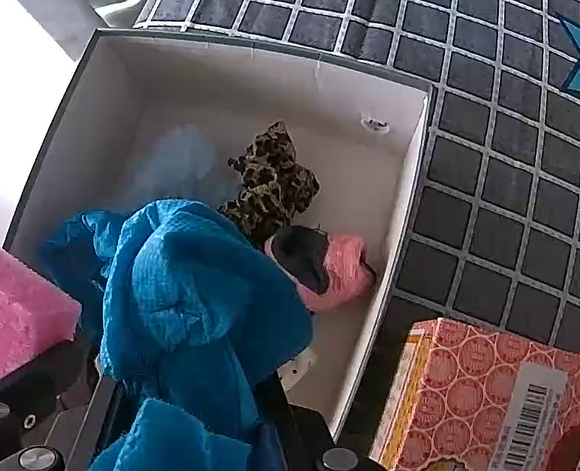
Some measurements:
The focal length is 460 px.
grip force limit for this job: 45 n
Guess how far point (x=196, y=66) is from the lens. (in cm) Return JSON.
Answer:
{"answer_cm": 27}
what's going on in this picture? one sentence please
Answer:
a gripper is holding a bunched-up blue cloth over a white box with a few crumpled fabric items in it, on a dark surface with a light grid pattern.
Which lies at a shorter distance from the camera: point (x=500, y=48) or the blue cloth seen at (x=193, y=340)? Return JSON.
Answer:
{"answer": "blue cloth seen at (x=193, y=340)"}
Camera distance of point (x=413, y=332)? (in cm) Return JSON.
Answer:
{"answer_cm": 19}
Could you estimate how far point (x=18, y=109) is from the camera? (in cm) Return JSON.
Answer:
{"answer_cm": 99}
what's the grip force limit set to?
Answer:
45 n
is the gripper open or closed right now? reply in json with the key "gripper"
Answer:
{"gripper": "closed"}
